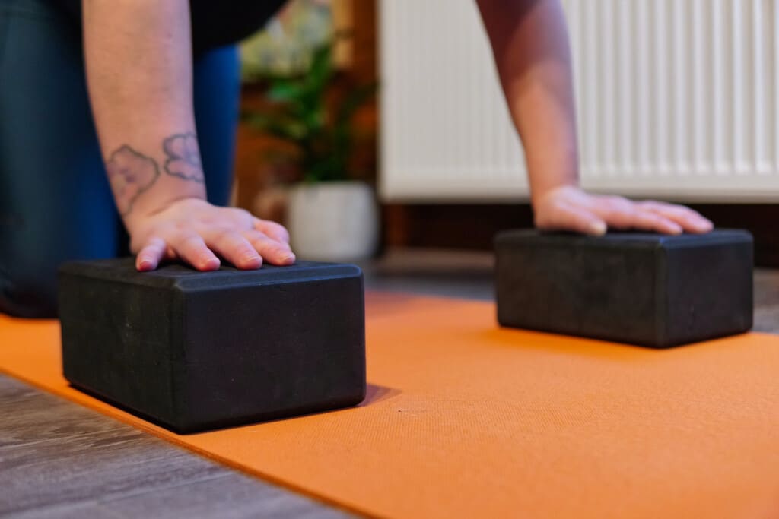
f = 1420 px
Do you know how wide the white plant pot at (332, 221) is (m)?
=> 0.16 meters
What's the overall length of the large black yoga block at (214, 340) (m)?
=> 0.21 meters
Which is the more distant of the large black yoga block at (214, 340) and the white plant pot at (332, 221)?
=> the white plant pot
What distance is the green houseplant at (321, 160) from the camera at (m)?
=> 2.56 meters
Determine the length of the green houseplant at (321, 160). Give it in m.
=> 0.38 meters
